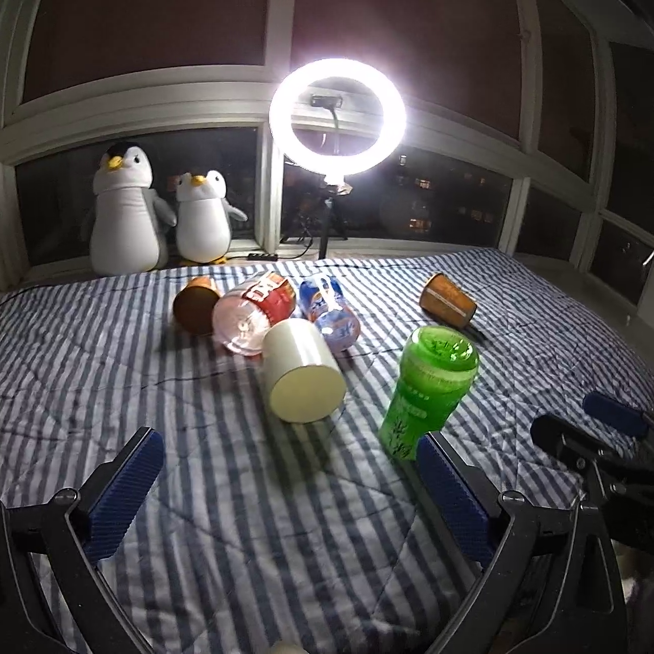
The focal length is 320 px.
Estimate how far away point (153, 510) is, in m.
0.215
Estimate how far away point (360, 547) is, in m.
0.202
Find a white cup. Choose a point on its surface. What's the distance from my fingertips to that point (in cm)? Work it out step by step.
Where the fingertips would meet: at (289, 420), depth ~ 13.1 cm
White cup: at (304, 383), depth ~ 28.5 cm
Forward = object depth - fingertip depth = 28.5 - 13.1 = 15.4 cm
Right of the fingertips ~ 1.3 cm
Down from the fingertips ~ 0.6 cm
Distance = sqrt(forward**2 + right**2 + down**2) = sqrt(15.4**2 + 1.3**2 + 0.6**2) = 15.5 cm
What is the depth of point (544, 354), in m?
0.422
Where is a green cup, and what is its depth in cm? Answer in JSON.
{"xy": [440, 362], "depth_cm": 21.7}
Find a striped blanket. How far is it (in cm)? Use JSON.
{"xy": [270, 530], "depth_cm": 21.2}
